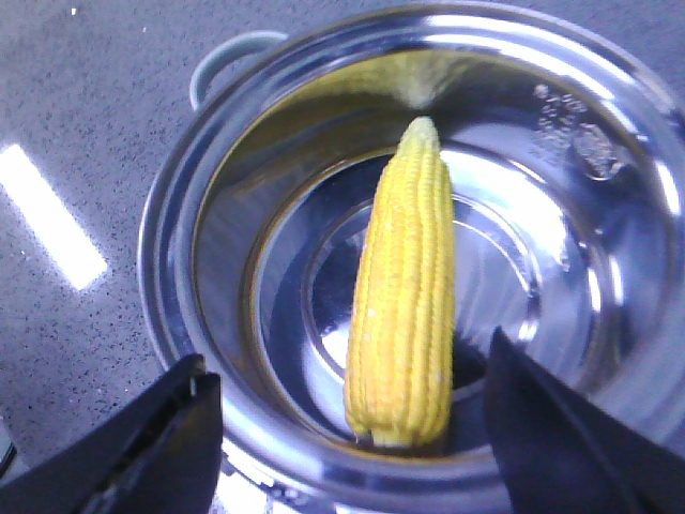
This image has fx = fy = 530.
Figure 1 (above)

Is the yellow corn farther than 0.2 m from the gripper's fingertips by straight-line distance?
no
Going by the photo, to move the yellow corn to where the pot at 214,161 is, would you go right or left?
left
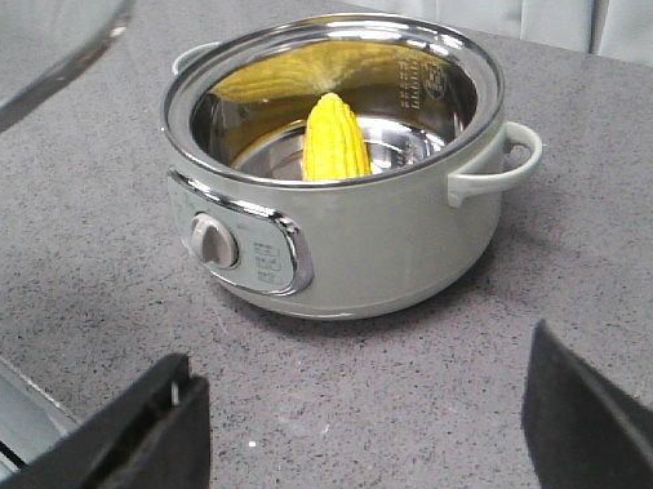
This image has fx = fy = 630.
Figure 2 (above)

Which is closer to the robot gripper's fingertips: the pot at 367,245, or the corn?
the pot
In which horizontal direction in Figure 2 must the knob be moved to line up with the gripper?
right
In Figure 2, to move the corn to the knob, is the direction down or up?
down
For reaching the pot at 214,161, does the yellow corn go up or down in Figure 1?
up
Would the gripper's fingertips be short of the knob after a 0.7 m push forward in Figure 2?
no
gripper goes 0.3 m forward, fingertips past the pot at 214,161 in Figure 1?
yes
